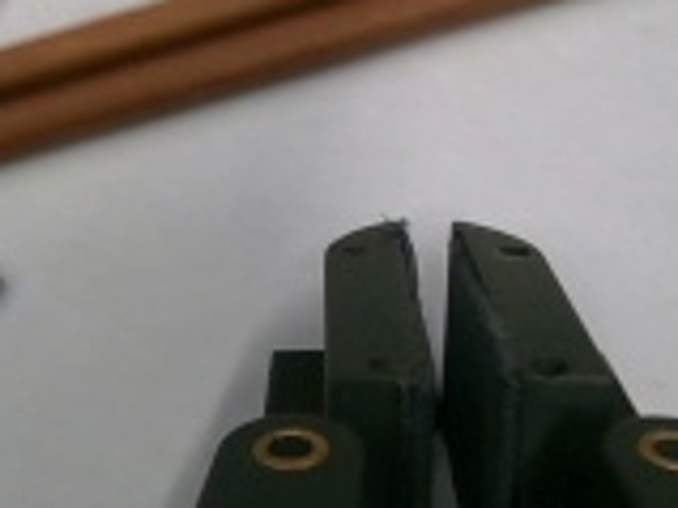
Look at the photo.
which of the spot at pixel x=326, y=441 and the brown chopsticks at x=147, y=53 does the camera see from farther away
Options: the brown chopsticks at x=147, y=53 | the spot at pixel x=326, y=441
the brown chopsticks at x=147, y=53
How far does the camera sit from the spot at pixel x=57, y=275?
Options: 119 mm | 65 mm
119 mm
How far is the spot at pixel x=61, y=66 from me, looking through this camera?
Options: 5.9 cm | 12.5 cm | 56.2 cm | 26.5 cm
12.5 cm
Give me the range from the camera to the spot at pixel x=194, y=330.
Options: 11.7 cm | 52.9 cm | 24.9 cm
11.7 cm
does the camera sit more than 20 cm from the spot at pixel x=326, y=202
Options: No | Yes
No
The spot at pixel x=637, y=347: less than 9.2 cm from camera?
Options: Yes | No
No
